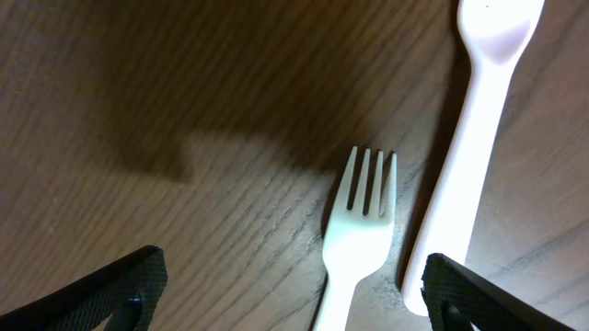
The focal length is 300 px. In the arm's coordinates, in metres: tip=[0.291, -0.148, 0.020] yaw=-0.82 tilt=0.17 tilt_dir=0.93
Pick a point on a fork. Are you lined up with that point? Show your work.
Fork: at (359, 234)
Where the gripper would land: (294, 225)
Error right in the image ≈ 0.025 m
Error up in the image ≈ 0.002 m
Image right, in the arm's axes = (cos(yaw), sin(yaw)) = (cos(-0.82), sin(-0.82)) = (0.682, -0.731)
Image up, in the arm's axes = (-sin(yaw), cos(yaw)) = (0.731, 0.682)
Move = error right × image right + error up × image up = 0.025 × (0.682, -0.731) + 0.002 × (0.731, 0.682) = (0.019, -0.017) m
Target = tip + move = (0.291, -0.148) + (0.019, -0.017) = (0.310, -0.165) m
Length of the move = √(0.019² + (-0.017)²) = 0.025 m
Lined up (within 0.02 m)? 0.025 ≥ 0.02, so no
